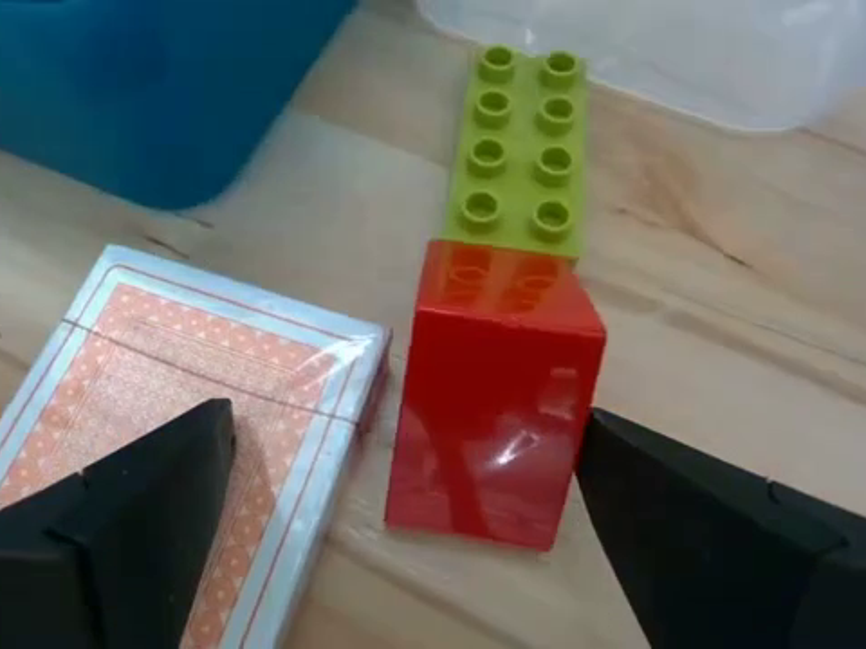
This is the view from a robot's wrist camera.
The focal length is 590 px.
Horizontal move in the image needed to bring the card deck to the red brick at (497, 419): right.
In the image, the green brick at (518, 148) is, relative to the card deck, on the right.
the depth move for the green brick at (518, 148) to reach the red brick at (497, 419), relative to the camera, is closer
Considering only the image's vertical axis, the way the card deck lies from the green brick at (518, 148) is down.
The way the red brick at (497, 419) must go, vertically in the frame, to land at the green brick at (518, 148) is up.
